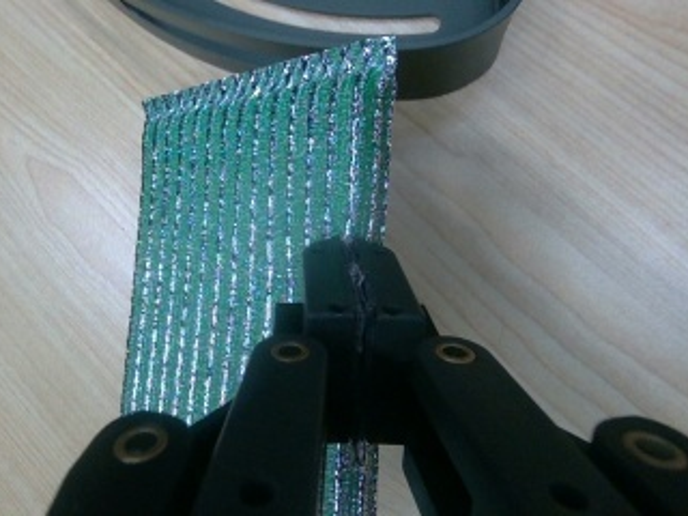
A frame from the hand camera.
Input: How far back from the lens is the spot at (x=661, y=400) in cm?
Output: 17.9
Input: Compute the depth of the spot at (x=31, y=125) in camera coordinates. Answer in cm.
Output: 20.7
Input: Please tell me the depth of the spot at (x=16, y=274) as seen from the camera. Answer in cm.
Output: 20.2
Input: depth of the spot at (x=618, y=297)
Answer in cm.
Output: 18.2
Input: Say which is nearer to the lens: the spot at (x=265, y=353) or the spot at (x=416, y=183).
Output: spot at (x=265, y=353)
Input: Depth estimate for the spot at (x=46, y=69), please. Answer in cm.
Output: 20.9
